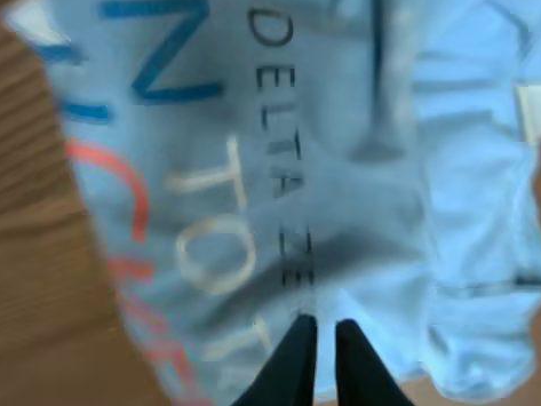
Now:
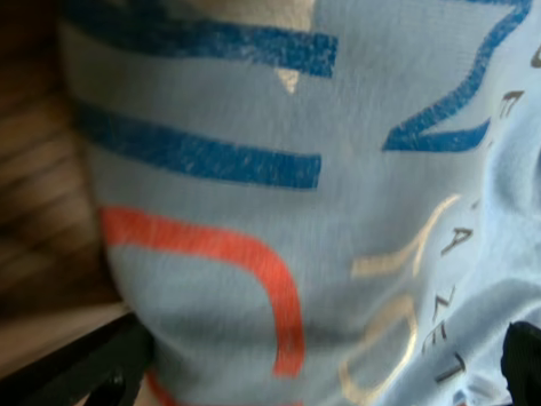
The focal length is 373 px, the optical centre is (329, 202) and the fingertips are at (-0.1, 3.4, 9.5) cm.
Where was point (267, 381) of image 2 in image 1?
[130, 242]
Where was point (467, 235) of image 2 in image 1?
[297, 182]
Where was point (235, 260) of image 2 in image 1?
[105, 166]
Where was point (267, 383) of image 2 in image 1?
[130, 243]
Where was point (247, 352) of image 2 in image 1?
[122, 223]
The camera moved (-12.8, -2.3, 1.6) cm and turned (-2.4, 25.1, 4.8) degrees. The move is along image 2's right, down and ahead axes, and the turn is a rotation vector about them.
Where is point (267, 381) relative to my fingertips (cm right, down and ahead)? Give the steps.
Same point in image 1: (130, 242)
Lens distortion: small
Corrected for the turn = (130, 242) rotated by (2.4, -25.1, -4.8) degrees = (-160, 274)
Parallax in x = -160 − 267 = -427 px
Pixels from centre = -160 − 329 = -489 px
Depth = (focal length × move right − pixels from centre × move ahead) / parallax = (373 × (-12.8) − (-489) × 1.6) / (-427) = (-4774.4 − (-782.4)) / (-427) = -3992 / (-427) = 9.3 cm
Right of the camera = (x − centre x) × depth / focal length = (267 − 329) × 9.3 / 373 = -1.5 cm
Down from the camera = (y − centre y) × depth / focal length = (381 − 202) × 9.3 / 373 = 4.5 cm
From the fingertips = (right, down, depth) − fingertips = (-1.5, 4.5, 9.3) − (-0.1, 3.4, 9.5) = (-1.4, 1.1, -0.2) cm
Would closing now pinch that exact spot? yes
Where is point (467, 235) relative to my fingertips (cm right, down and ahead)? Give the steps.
Same point in image 1: (297, 182)
Lens distortion: small
Corrected for the turn = (297, 182) rotated by (2.4, -25.1, -4.8) degrees = (111, 173)
Parallax in x = 111 − 467 = -356 px
Pixels from centre = 111 − 329 = -218 px
Depth = (focal length × move right − pixels from centre × move ahead) / parallax = (373 × (-12.8) − (-218) × 1.6) / (-356) = (-4774.4 − (-348.8)) / (-356) = -4425.6 / (-356) = 12.4 cm
Right of the camera = (x − centre x) × depth / focal length = (467 − 329) × 12.4 / 373 = 4.6 cm
Down from the camera = (y − centre y) × depth / focal length = (235 − 202) × 12.4 / 373 = 1.1 cm
From the fingertips = (right, down, depth) − fingertips = (4.6, 1.1, 12.4) − (-0.1, 3.4, 9.5) = (4.7, -2.3, 2.9) cm
Would closing now pinch that exact spot? no
